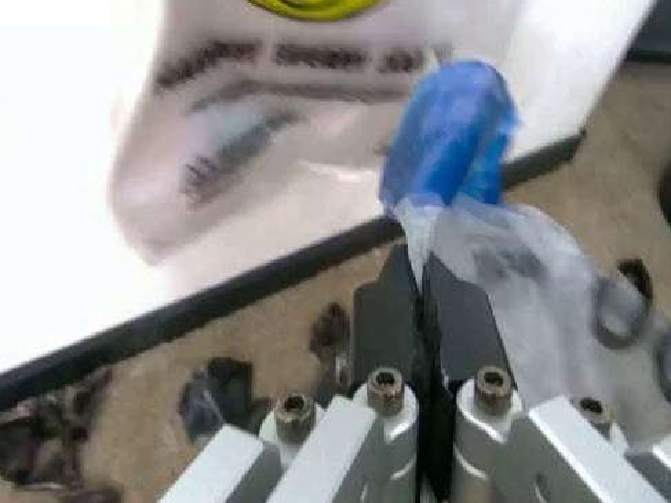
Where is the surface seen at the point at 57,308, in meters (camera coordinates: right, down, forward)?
(-0.269, 0.042, 0.457)

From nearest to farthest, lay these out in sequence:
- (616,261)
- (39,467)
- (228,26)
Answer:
(228,26) < (39,467) < (616,261)

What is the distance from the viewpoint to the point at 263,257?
1.812 feet

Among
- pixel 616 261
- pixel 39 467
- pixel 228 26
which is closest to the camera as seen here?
pixel 228 26

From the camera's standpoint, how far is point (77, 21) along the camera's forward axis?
0.300m

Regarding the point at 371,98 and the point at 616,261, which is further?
the point at 616,261

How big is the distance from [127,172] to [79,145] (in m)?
0.056

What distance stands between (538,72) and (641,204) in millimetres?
347

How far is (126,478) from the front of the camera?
496 mm

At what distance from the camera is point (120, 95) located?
11.28 inches

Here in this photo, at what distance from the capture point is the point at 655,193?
0.748 meters

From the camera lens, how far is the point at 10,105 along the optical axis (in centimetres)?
31.5

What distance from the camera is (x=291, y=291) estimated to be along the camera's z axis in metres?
0.607

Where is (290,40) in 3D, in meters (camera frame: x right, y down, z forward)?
(-0.032, -0.115, 0.336)

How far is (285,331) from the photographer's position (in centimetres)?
58.3

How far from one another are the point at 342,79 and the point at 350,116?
0.032 metres

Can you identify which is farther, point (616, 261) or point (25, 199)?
point (616, 261)

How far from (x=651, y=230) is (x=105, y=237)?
791 millimetres

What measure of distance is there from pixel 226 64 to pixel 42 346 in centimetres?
31.7

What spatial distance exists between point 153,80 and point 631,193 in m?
0.771

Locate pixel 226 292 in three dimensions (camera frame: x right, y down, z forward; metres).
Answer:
(-0.130, 0.039, 0.559)

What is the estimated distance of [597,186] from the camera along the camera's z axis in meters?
0.744

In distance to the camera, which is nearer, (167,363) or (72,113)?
(72,113)
